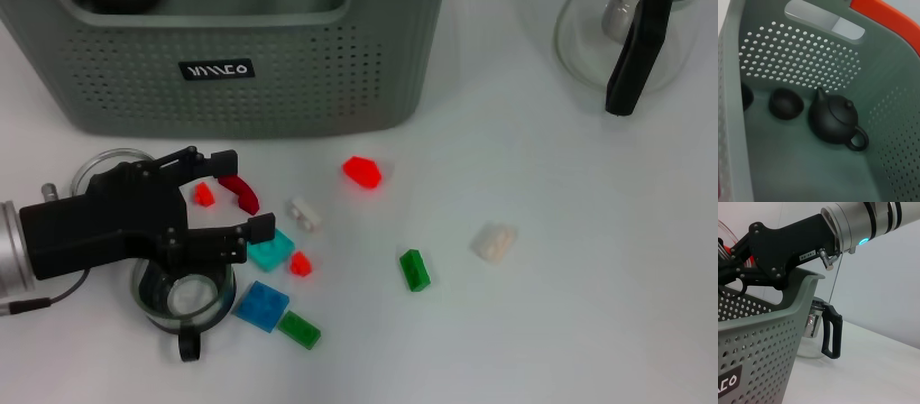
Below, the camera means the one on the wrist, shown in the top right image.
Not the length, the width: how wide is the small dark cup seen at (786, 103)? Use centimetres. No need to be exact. around 4 centimetres
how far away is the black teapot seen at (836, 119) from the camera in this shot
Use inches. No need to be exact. around 15 inches
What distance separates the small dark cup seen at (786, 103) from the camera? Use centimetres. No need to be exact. around 38 centimetres
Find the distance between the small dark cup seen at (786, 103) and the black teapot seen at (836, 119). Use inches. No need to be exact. around 3 inches
